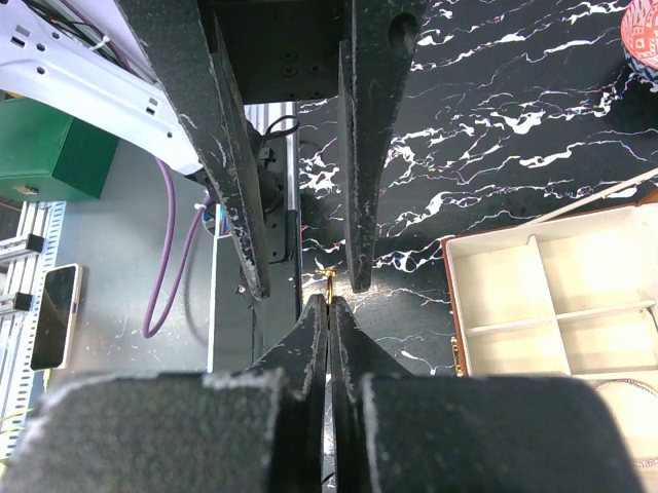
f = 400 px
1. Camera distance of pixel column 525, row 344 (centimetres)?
39.3 centimetres
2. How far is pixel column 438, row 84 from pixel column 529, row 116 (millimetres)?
124 millimetres
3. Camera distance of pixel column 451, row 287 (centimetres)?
38.3 centimetres
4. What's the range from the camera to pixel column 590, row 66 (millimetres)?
458 millimetres
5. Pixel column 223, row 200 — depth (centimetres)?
11.9 centimetres
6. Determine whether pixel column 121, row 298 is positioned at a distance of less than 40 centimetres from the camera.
Nope
